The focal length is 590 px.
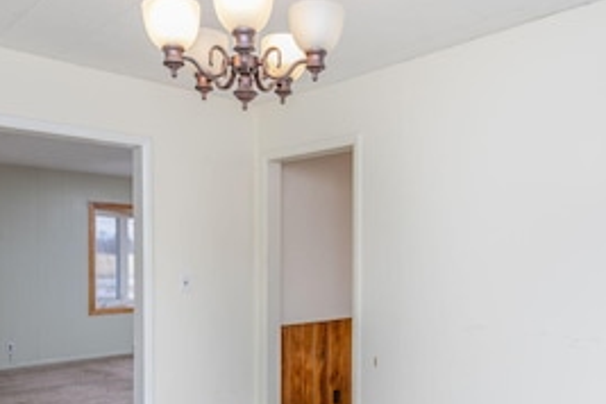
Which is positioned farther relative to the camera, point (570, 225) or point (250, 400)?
point (250, 400)

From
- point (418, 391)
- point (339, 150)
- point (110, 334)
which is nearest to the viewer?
point (418, 391)

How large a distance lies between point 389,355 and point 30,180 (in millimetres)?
5534

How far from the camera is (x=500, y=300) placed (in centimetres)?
275

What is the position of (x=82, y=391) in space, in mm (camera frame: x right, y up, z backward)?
(-2192, -1914, -5705)

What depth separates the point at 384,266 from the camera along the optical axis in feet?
10.8

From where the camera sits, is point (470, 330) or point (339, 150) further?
point (339, 150)

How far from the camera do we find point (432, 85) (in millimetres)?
3126

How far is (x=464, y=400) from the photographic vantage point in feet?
9.38

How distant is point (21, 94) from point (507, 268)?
2.63 m

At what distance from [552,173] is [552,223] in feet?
0.73

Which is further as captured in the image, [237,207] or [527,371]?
[237,207]

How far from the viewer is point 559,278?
8.37 feet

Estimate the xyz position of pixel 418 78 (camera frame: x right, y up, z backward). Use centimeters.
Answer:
(62, 64, -319)

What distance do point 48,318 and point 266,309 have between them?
168 inches

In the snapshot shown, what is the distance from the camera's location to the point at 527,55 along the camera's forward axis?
8.99 feet

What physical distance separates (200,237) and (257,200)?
20.2 inches

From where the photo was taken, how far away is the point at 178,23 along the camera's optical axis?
162 cm

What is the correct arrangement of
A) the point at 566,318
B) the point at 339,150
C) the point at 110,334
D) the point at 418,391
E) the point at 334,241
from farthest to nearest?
the point at 110,334, the point at 334,241, the point at 339,150, the point at 418,391, the point at 566,318

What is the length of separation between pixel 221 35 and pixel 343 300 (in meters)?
3.13

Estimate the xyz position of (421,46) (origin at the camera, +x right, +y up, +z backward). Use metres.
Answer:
(0.60, 0.77, -3.04)

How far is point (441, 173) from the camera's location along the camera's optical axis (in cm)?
305

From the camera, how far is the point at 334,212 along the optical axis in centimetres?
466
